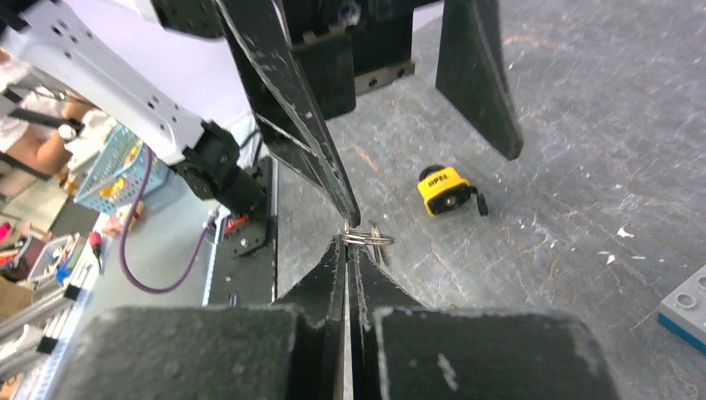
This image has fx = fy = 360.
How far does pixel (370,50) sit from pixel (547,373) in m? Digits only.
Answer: 0.210
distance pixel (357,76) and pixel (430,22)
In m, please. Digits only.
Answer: 0.495
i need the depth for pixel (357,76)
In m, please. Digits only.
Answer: 0.219
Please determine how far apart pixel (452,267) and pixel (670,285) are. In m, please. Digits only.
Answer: 0.159
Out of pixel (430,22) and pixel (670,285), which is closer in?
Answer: pixel (670,285)
